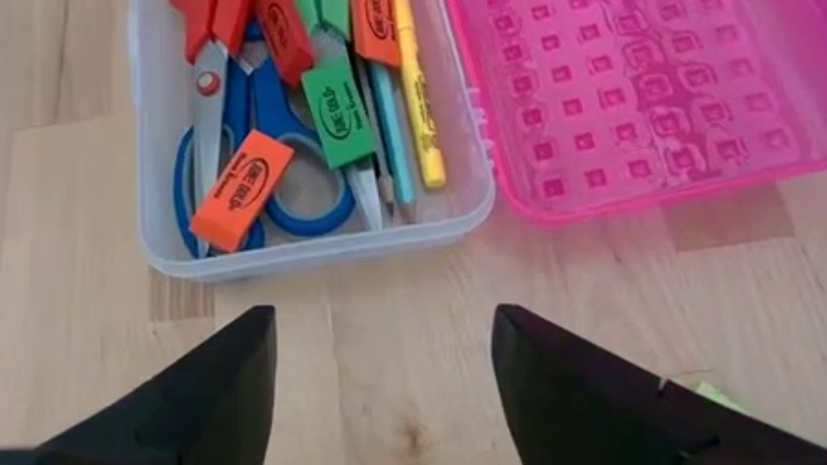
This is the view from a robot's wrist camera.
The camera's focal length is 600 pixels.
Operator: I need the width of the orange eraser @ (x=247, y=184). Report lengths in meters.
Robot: 0.020 m
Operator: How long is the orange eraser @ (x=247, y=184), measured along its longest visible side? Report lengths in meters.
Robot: 0.049 m
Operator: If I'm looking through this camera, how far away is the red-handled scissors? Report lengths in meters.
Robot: 0.274 m
